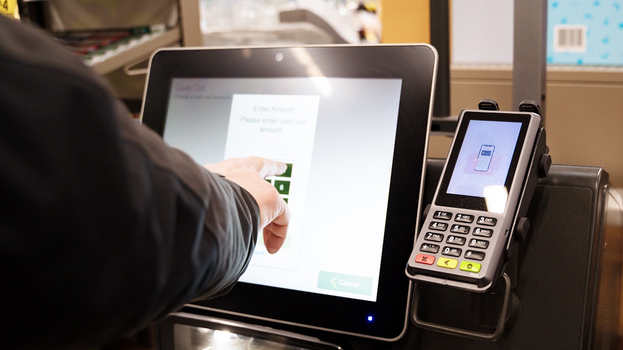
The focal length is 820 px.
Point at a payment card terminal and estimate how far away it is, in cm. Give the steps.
Position in the image: (476, 201)
Endpoints: (443, 284), (513, 112)
Apparent size = √((513 − 443)² + (284 − 112)²) = 186 px
True size ≈ 17.1 cm
Distance from the camera = focal length × true size ÷ apparent size = 820 × 17.1 ÷ 186 = 75.4 cm
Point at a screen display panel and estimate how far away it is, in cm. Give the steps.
Position in the image: (324, 172)
Endpoints: (251, 48), (396, 337)
Apparent size = √((396 − 251)² + (337 − 48)²) = 323 px
True size ≈ 34.3 cm
Distance from the camera = focal length × true size ÷ apparent size = 820 × 34.3 ÷ 323 = 87.1 cm
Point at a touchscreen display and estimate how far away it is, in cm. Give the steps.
Position in the image: (318, 166)
Endpoints: (173, 79), (385, 226)
Apparent size = √((385 − 173)² + (226 − 79)²) = 258 px
True size ≈ 27.4 cm
Distance from the camera = focal length × true size ÷ apparent size = 820 × 27.4 ÷ 258 = 87.1 cm
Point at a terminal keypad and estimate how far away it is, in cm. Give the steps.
Position in the image: (456, 239)
Endpoints: (419, 249), (494, 230)
Apparent size = √((494 − 419)² + (249 − 230)²) = 77 px
True size ≈ 7.0 cm
Distance from the camera = focal length × true size ÷ apparent size = 820 × 7.0 ÷ 77 = 74.5 cm
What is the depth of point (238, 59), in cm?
95.2
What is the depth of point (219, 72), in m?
0.959
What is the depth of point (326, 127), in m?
0.872
